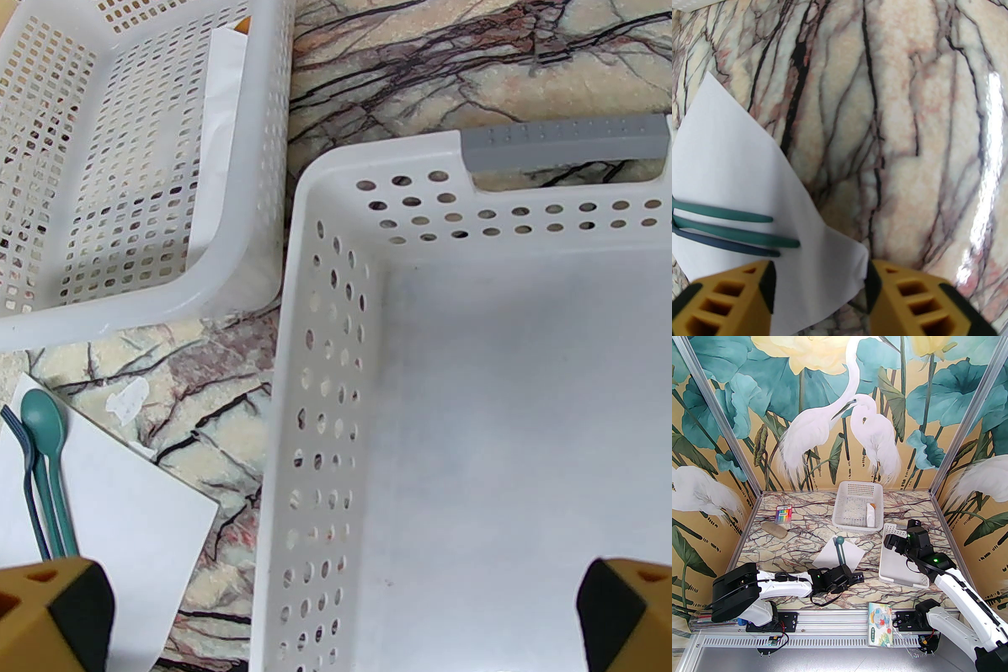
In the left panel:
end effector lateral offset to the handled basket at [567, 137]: Right 7 cm.
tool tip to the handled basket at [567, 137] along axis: 13 cm.
